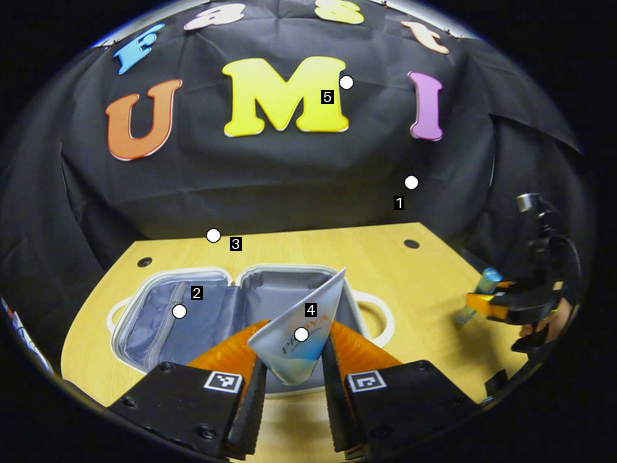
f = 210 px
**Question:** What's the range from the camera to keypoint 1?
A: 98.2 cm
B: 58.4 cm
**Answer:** B: 58.4 cm

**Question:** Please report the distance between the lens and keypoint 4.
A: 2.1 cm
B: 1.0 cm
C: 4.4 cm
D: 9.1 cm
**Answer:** D: 9.1 cm

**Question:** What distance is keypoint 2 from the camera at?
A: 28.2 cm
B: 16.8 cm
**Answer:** A: 28.2 cm

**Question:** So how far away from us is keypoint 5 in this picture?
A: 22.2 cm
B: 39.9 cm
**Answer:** B: 39.9 cm

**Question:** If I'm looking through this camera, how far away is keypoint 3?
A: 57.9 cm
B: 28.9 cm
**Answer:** A: 57.9 cm

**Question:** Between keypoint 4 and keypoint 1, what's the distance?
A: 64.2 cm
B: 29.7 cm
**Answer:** A: 64.2 cm

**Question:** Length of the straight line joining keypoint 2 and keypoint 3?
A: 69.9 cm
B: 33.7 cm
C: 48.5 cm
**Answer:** B: 33.7 cm

